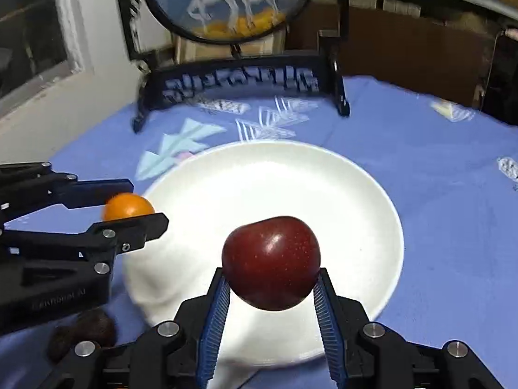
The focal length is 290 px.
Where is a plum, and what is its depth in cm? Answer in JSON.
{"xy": [271, 257], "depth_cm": 10.0}
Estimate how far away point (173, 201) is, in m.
0.298
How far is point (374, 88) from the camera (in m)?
0.559
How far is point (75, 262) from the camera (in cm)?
10.0
